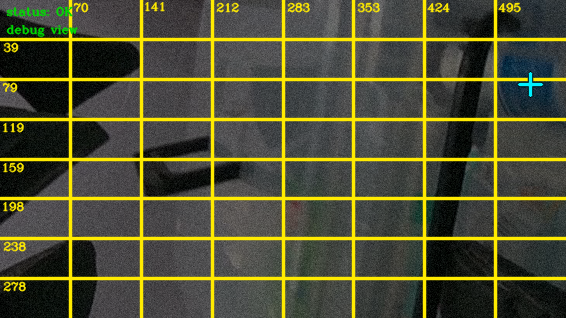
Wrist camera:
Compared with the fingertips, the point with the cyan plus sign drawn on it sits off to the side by 2.8 inches to the right.
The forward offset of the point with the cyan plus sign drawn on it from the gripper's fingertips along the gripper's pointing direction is 1.6 inches.
